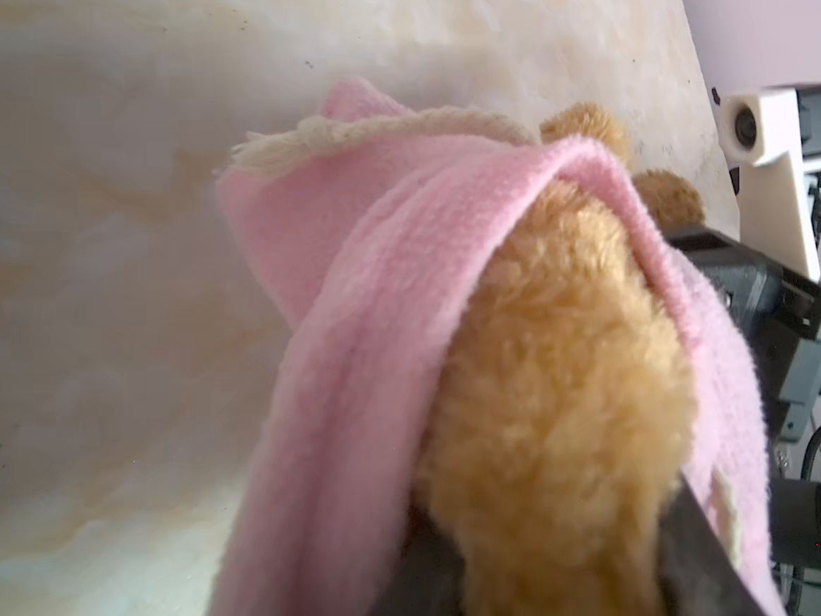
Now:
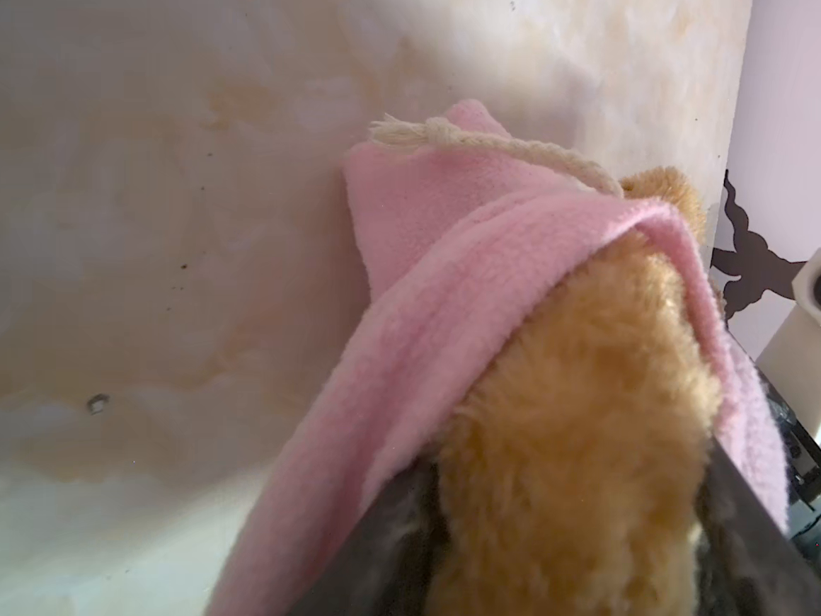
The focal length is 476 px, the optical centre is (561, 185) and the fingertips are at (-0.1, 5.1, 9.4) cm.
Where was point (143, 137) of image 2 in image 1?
out of view
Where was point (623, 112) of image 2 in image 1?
[519, 95]
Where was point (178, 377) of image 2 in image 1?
[36, 542]
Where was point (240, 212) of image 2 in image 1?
[46, 374]
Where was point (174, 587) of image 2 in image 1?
out of view
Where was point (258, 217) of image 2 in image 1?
[71, 368]
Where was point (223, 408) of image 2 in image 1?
[108, 550]
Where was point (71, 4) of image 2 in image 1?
out of view
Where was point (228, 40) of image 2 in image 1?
out of view
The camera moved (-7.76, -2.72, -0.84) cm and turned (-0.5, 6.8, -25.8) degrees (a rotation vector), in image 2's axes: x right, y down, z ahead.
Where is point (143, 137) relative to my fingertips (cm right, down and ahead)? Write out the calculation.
In image 1: out of view, so can't triangulate
Depth by eye ≈ 9.7 cm
Right of the camera = (x - centre x) × depth / focal length = (143 - 561) × 9.7 / 476 = -8.5 cm
Down from the camera = (y - centre y) × depth / focal length = (137 - 185) × 9.7 / 476 = -1.0 cm
From the fingertips = (right, down, depth) - fingertips = (-8.5, -1.0, 9.7) - (-0.1, 5.1, 9.4) = (-8.4, -6.1, 0.3) cm
Between the fingers? no
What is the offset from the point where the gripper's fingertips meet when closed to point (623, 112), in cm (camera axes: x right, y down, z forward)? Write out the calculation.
In image 1: (519, 95)
Lens distortion: small
Corrected for the turn = (519, 95) rotated by (0.5, -6.8, 25.8) degrees = (508, 68)
Disparity in x = 508 - 623 = -115 px
Pixels from centre = 508 - 561 = -53 px
Depth = (focal length × move right - pixels from centre × move ahead) / disparity = (476 × (-7.76) - (-53) × (-0.84)) / (-115) = (-3693.76 - 44.52) / (-115) = -3738.28 / (-115) = 32.5 cm
Right of the camera ≈ 4.2 cm
Down from the camera ≈ -4.6 cm
From the fingertips = (right, down, depth) - fingertips = (4.2, -4.6, 32.5) - (-0.1, 5.1, 9.4) = (4.3, -9.7, 23.1) cm
Between the fingers? no
